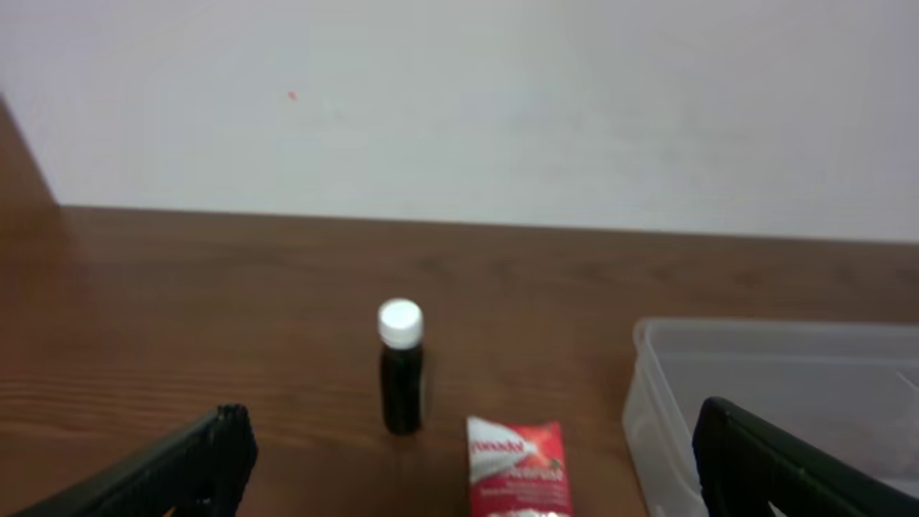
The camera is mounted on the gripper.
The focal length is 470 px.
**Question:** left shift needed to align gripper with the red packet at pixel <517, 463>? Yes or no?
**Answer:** No

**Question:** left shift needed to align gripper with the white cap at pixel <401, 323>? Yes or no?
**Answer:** Yes

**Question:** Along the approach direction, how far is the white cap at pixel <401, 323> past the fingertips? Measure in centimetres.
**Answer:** Estimated 19.5 cm.

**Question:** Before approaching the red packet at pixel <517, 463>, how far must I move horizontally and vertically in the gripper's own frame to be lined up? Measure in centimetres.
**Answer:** Move 3.8 cm to the right and 19.3 cm down.

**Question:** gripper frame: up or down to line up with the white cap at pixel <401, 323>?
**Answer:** To aim directly at the white cap at pixel <401, 323>, the end effector must shift, in its own frame, down.

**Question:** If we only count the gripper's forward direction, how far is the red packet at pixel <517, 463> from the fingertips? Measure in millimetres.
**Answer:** Approximately 154 mm.

